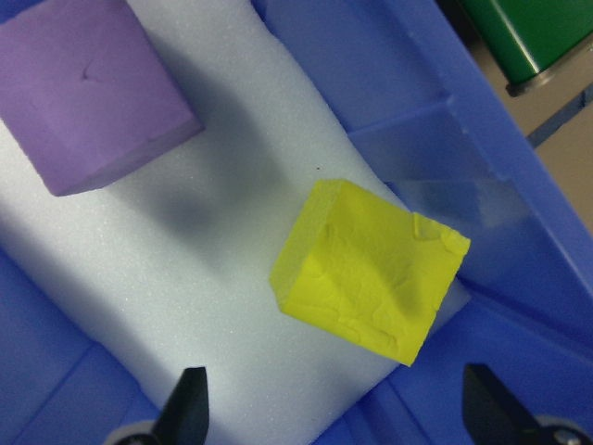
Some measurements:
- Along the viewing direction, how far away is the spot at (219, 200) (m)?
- 0.221 meters
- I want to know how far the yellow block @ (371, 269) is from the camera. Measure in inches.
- 6.8 inches
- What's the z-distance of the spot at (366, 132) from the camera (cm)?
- 19.6 centimeters
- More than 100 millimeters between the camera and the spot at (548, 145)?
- yes
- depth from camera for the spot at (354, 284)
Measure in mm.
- 172 millimeters
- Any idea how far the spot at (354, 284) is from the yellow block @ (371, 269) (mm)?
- 9 millimeters
